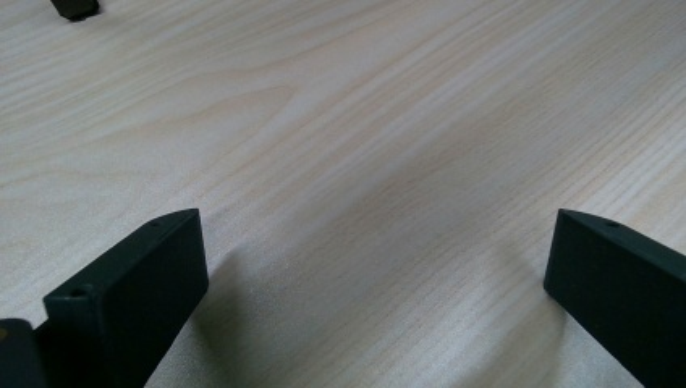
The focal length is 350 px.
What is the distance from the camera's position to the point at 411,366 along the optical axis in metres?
0.130

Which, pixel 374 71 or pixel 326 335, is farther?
pixel 374 71

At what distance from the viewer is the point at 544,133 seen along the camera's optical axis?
0.597 feet

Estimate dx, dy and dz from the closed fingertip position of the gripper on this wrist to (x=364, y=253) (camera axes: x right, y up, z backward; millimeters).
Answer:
(0, -18, -38)

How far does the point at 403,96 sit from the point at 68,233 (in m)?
0.175

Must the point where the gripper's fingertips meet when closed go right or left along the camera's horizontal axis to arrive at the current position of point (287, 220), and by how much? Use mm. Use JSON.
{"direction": "left", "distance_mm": 35}

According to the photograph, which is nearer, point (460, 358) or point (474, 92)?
point (460, 358)

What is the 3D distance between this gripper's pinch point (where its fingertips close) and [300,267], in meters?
0.050

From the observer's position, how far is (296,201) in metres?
0.163

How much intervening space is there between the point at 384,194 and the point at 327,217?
0.029 metres

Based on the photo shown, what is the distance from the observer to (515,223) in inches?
6.20

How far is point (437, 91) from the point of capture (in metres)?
0.195

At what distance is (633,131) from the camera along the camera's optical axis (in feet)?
0.600

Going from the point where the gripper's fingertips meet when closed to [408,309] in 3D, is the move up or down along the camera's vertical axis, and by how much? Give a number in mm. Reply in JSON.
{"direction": "down", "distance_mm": 39}

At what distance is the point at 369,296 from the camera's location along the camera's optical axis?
0.142 m

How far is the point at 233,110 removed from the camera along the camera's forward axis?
0.189m

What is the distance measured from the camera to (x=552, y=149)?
177 mm

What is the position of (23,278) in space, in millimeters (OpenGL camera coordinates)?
(-132, -35, -144)

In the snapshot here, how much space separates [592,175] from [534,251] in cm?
5.5

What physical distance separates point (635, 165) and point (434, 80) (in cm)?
10.9

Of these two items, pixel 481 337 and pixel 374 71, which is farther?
pixel 374 71

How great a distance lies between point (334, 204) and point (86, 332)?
4.22 inches

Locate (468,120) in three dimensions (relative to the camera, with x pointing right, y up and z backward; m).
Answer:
(0.066, 0.039, -0.186)

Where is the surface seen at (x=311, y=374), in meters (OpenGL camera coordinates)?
(-0.012, -0.066, -0.128)

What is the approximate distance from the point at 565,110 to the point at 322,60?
138 millimetres
